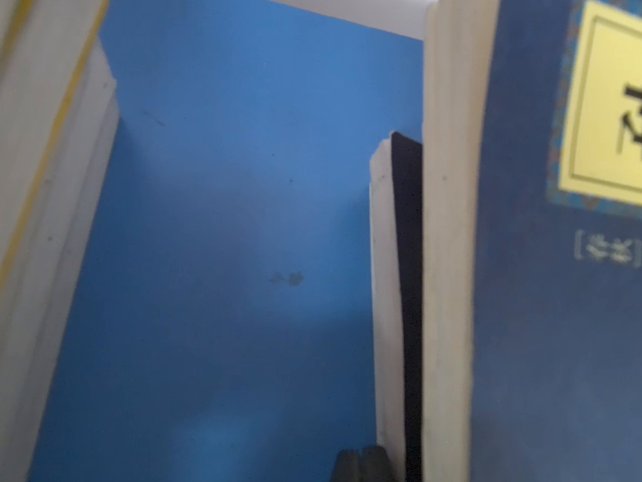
[request] does the camera sit more than 10cm from the spot at (x=640, y=375)
(Y/N)
[reply] N
[request] does the camera sit more than 6.9cm from the spot at (x=125, y=107)
(Y/N)
[reply] Y
[request] does the camera sit more than 30cm from the spot at (x=197, y=59)
(Y/N)
[reply] N
[request] does the camera sit more than 30cm from the dark-covered book near (x=390, y=287)
(Y/N)
[reply] N
